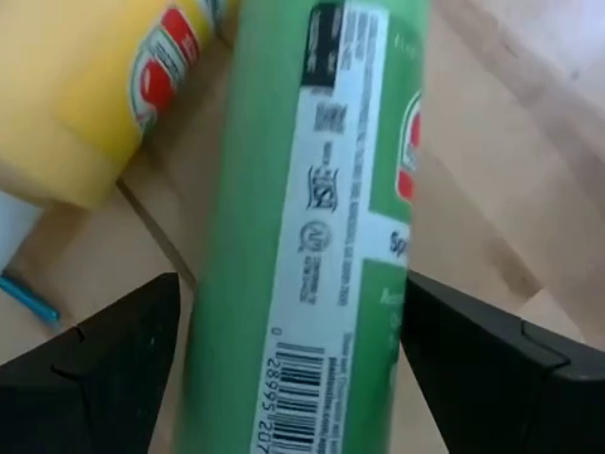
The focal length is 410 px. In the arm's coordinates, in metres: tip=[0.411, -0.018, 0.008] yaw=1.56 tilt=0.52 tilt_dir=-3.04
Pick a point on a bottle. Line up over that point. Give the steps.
Bottle: at (296, 322)
Where the gripper would land: (296, 293)
Offset right in the image ≈ 0.000 m
Offset up in the image ≈ -0.005 m
Image right, in the arm's axes = (cos(yaw), sin(yaw)) = (cos(1.56), sin(1.56)) = (0.011, 1.000)
Image up, in the arm's axes = (-sin(yaw), cos(yaw)) = (-1.000, 0.011)
Move = offset right × image right + offset up × image up = 0.000 × (0.011, 1.000) + (-0.005) × (-1.000, 0.011) = (0.005, 0.000) m
Goal = tip + move = (0.411, -0.018) + (0.005, 0.000) = (0.416, -0.018) m
Distance to move = √(0.005² + 0.000²) = 0.005 m
Lined up to begin with (within 0.02 m)? 0.005 < 0.02, so yes
